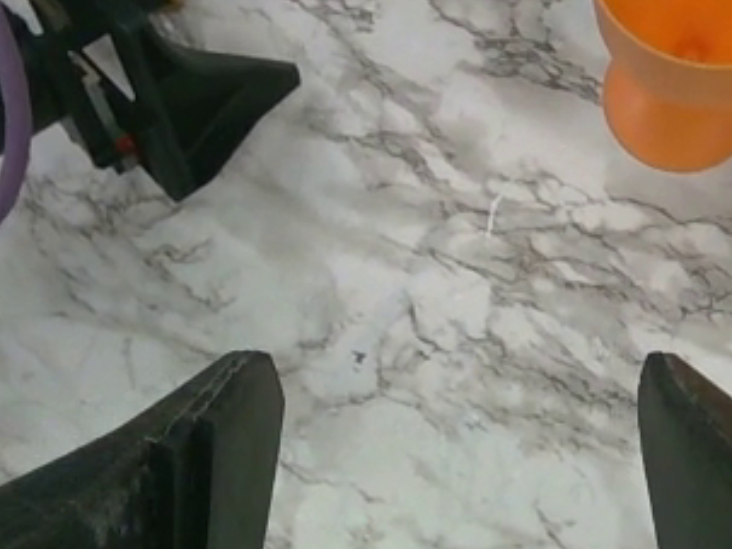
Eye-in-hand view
In this picture, how far from the camera is pixel x=585, y=47, in mm? Roughly is fine. approx. 451 millimeters
Pixel x=399, y=56 is how far from pixel x=730, y=182, in mm? Roughly is fine. approx. 174 millimeters
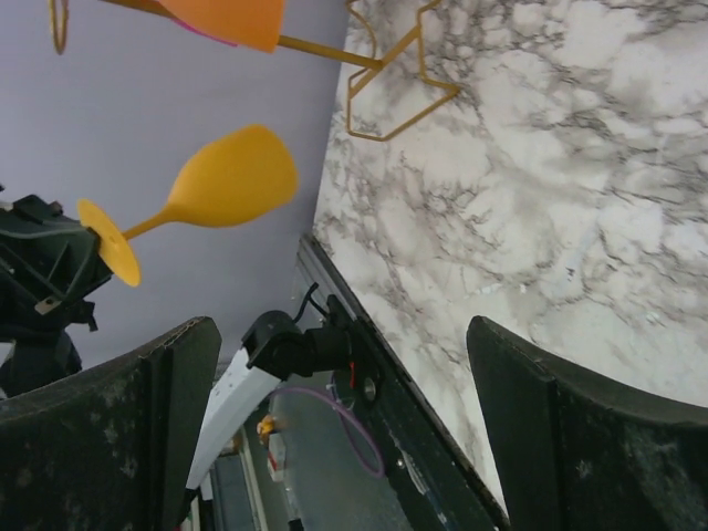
In this picture, how far from the camera is pixel x=107, y=61, in mm? Roughly is fine. approx. 606 millimeters
Pixel x=568, y=189 is how far from pixel x=300, y=471, in mm? Roughly is fine. approx. 786 millimeters
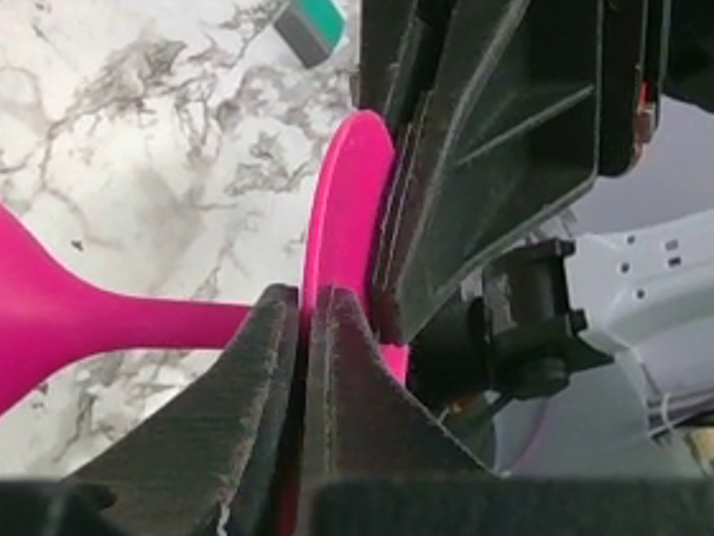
In this picture, how far from the camera is pixel x=465, y=177, in mm? Roughly is fine. approx. 200 millimeters
Pixel x=677, y=156 is how far from pixel x=258, y=141, in mm? Roughly is fine. approx. 418 millimeters
